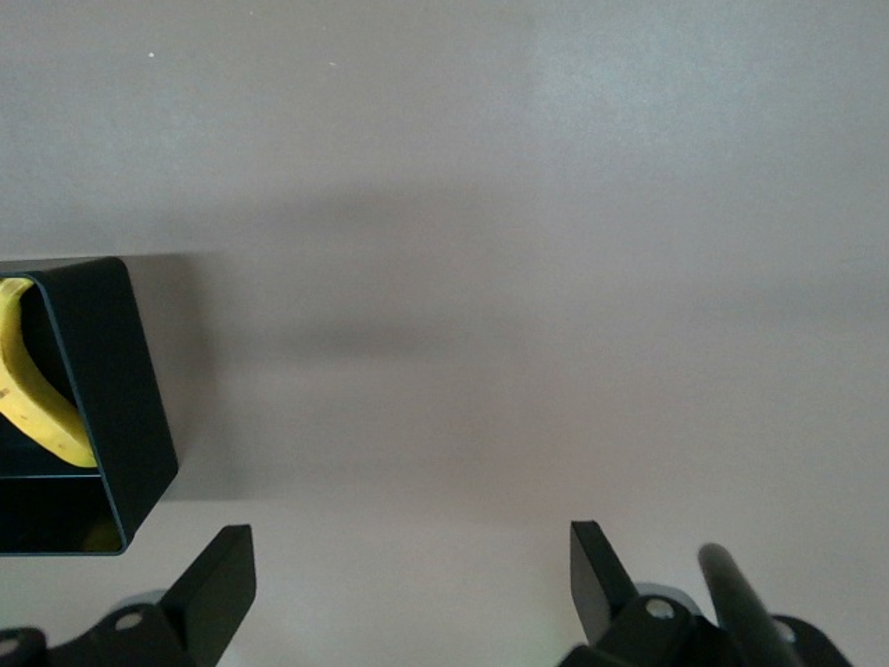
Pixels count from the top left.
Is the box at (103,402) further left than the gripper is? (yes/no)
yes

Compute the distance along the gripper's forward axis from the finger tips to the box at (103,402). Reply in plain English.
Approximately 26.2 centimetres.

